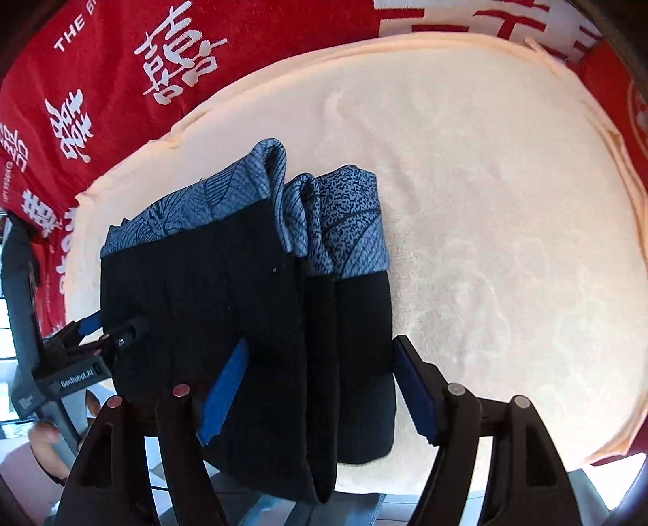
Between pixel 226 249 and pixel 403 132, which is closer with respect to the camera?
pixel 226 249

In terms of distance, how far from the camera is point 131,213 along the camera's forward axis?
29.4 centimetres

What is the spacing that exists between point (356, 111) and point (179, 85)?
0.268 metres

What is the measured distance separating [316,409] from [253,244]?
86 millimetres

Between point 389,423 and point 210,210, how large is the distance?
15.5 cm

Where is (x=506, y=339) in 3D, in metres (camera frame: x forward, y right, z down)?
(0.124, 0.124, 0.043)

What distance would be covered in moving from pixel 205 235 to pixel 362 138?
14.4 cm

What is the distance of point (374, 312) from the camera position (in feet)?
0.376

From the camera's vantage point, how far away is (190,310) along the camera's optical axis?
137 mm

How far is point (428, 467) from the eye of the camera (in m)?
0.129

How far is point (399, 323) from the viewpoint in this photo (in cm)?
15.1

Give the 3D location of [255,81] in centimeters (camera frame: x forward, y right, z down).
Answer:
(23.5, -7.7, -24.0)

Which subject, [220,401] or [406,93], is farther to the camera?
[406,93]

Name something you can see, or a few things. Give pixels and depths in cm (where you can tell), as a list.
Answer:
- red printed cover [121, 61]
- cream blanket [506, 202]: 13.3 cm
- patterned blue cuffs [344, 227]: 11.5 cm

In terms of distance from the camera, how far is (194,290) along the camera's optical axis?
0.134 metres

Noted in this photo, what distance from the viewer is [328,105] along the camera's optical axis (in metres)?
0.199

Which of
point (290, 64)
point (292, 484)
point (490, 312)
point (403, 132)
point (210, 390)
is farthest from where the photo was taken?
point (290, 64)

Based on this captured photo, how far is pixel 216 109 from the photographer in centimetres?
26.0
